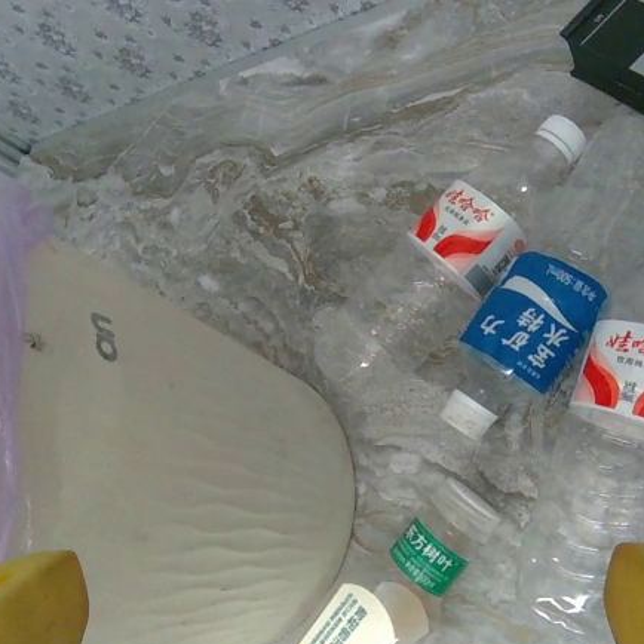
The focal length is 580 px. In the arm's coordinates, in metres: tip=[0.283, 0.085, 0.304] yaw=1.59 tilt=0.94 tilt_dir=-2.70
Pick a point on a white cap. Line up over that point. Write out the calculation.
White cap: at (557, 129)
Going straight down, the gripper lands at: (601, 582)
Offset right in the image ≈ 0.029 m (measured in the arm's xy plane; from this camera angle, the point appears left of the landing spot)
Offset up in the image ≈ 0.269 m
Image right, in the arm's axes = (cos(yaw), sin(yaw)) = (cos(1.59), sin(1.59)) = (-0.019, 1.000)
Image up, in the arm's axes = (-sin(yaw), cos(yaw)) = (-1.000, -0.019)
Move = offset right × image right + offset up × image up = 0.029 × (-0.019, 1.000) + 0.269 × (-1.000, -0.019) = (-0.270, 0.024) m
Goal = tip + move = (0.283, 0.085) + (-0.270, 0.024) = (0.013, 0.109) m
Distance to move = √((-0.270)² + 0.024²) = 0.271 m
Lined up before the move (within 0.02 m)? 0.271 ≥ 0.02, so no
